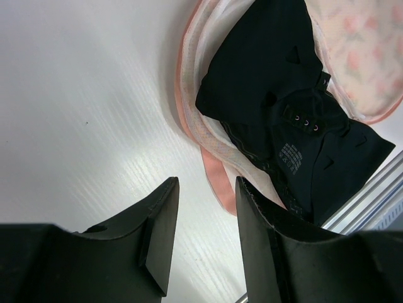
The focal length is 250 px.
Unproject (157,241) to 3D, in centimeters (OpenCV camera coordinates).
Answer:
(-1.6, 3.3, 9.2)

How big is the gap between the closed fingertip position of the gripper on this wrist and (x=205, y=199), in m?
0.133

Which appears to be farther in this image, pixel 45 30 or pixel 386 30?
pixel 386 30

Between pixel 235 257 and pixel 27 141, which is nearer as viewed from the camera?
pixel 27 141

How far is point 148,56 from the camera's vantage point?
0.715ft

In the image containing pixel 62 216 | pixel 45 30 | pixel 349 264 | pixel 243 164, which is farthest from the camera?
pixel 243 164

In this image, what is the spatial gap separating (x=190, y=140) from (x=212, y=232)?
11.6cm

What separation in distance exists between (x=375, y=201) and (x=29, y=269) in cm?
53.4

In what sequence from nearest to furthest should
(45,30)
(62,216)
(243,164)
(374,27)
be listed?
(45,30)
(62,216)
(243,164)
(374,27)

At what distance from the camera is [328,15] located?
0.295m

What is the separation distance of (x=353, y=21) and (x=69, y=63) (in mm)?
341

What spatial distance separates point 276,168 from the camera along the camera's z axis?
0.864 ft

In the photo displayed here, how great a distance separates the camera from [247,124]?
9.49 inches

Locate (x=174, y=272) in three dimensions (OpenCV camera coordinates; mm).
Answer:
(-29, 138, 282)

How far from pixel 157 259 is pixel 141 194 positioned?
0.156m

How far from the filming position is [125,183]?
0.234 meters

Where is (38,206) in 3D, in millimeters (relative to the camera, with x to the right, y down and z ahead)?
(-135, 46, 206)

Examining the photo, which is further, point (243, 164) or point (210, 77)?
point (243, 164)

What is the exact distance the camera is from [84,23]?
0.191 meters

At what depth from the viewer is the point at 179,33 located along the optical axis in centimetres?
22.5

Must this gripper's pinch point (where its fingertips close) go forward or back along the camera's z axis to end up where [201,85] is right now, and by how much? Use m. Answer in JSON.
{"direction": "forward", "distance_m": 0.070}

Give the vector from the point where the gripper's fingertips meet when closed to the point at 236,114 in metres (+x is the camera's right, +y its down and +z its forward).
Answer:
(0.033, -0.054, 0.086)

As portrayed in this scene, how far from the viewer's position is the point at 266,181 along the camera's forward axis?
0.987ft

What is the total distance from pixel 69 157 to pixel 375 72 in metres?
0.413

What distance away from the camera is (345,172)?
312 mm

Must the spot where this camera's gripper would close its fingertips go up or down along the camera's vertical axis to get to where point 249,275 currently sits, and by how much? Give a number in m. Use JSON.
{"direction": "down", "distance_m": 0.033}

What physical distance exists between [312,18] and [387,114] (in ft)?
0.722
